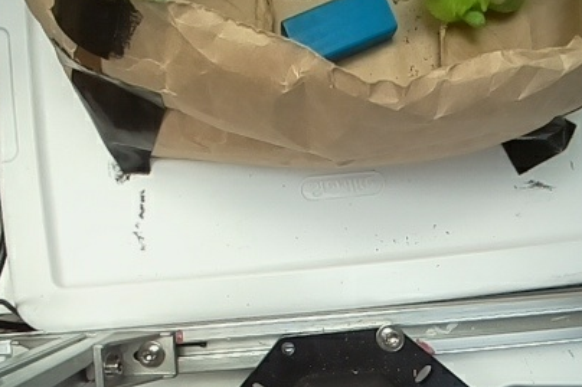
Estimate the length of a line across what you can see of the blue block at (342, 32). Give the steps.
Real span: about 3.5 cm
Endpoints: (329, 0), (351, 55)
Span in pixels = sqrt((351 - 329)^2 + (55 - 0)^2) = 59 px
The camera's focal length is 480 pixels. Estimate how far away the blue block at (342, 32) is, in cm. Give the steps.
Distance from the camera = focal length * real span / span in pixels = 480 * 3.5 / 59 = 28.5 cm
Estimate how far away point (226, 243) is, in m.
0.286
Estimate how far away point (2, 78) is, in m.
0.293
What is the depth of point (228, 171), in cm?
28.9
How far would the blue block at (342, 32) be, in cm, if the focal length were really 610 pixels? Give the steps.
Distance from the camera = focal length * real span / span in pixels = 610 * 3.5 / 59 = 36.2 cm
